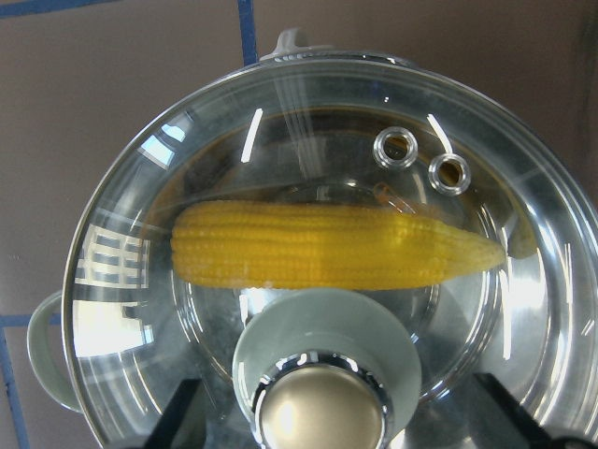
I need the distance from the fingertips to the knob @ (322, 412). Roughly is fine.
Looks like 3 cm.

